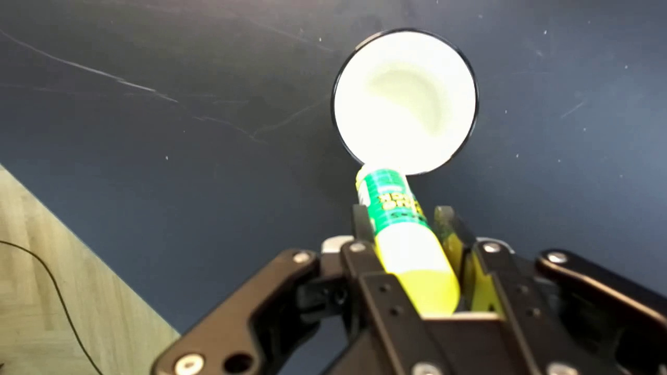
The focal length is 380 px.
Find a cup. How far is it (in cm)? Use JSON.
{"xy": [404, 95], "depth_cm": 25.2}
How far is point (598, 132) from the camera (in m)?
0.32
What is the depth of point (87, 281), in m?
1.27
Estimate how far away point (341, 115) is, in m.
0.26
